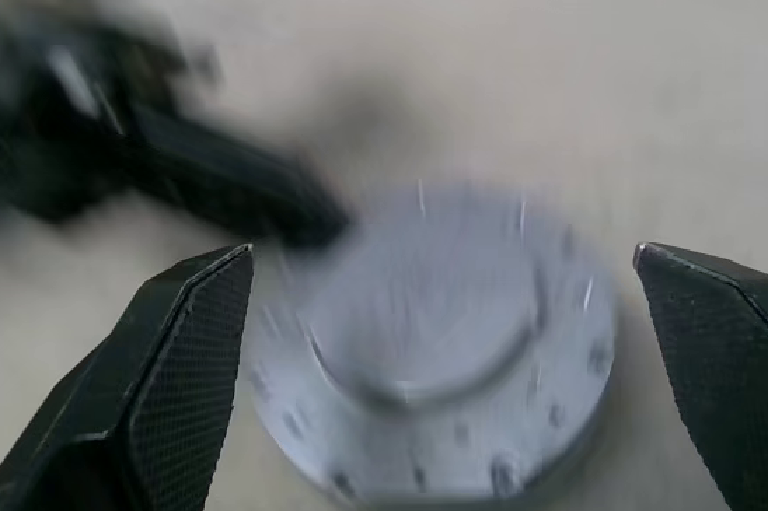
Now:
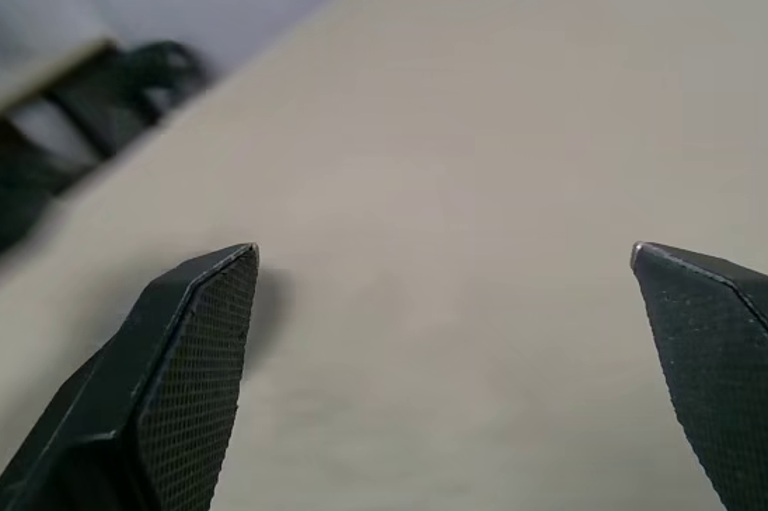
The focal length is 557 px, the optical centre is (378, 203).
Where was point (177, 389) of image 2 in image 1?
on the gripper
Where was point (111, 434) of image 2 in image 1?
on the gripper
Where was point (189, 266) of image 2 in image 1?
on the gripper
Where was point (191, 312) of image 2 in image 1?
on the gripper
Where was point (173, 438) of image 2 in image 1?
on the gripper
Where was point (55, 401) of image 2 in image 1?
on the gripper
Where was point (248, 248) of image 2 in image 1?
on the gripper
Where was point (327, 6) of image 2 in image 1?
out of view
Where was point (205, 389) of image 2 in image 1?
on the gripper
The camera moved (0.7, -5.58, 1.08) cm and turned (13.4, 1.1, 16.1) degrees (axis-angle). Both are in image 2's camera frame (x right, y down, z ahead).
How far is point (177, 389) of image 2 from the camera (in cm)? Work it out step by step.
In image 1: it moves with the camera, so can't triangulate
Estimated depth ≈ 6.6 cm
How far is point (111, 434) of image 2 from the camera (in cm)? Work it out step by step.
In image 1: it moves with the camera, so can't triangulate
Estimated depth ≈ 5.6 cm
